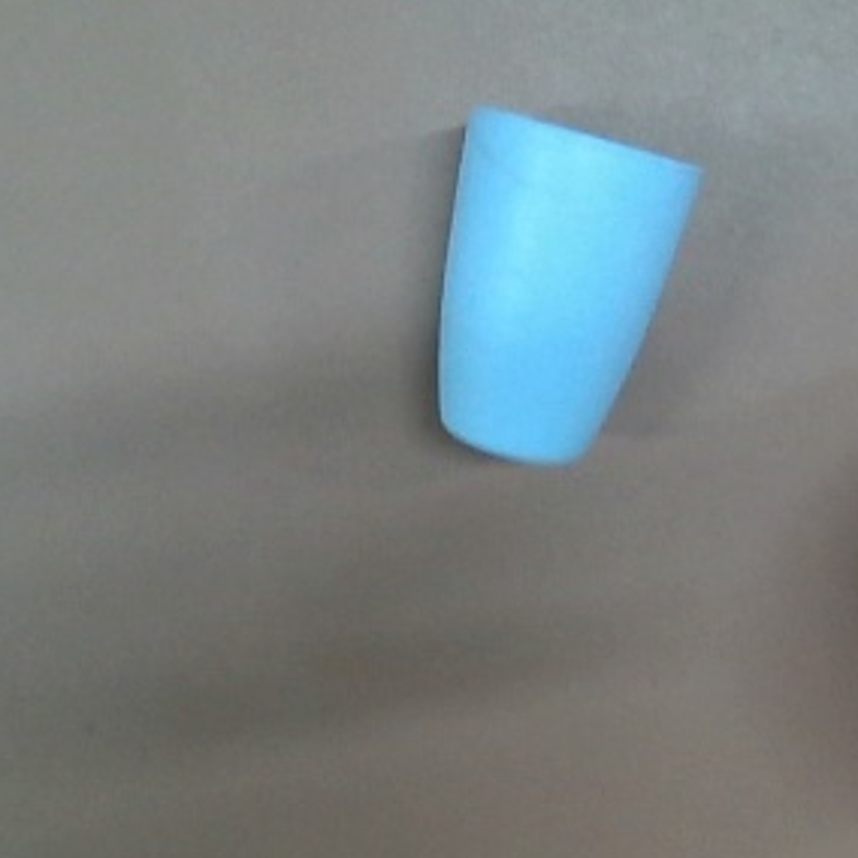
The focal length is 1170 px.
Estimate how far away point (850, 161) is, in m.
0.415
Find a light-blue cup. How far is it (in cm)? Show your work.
Position in the image: (569, 222)
Endpoints: (498, 455), (589, 136)
Size in pixels = √((589 − 498)² + (455 − 136)²) = 332 px
True size ≈ 10.9 cm
Distance from the camera = focal length × true size ÷ size in pixels = 1170 × 10.9 ÷ 332 = 38.4 cm
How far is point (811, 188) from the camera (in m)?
0.418
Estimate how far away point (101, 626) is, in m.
0.458
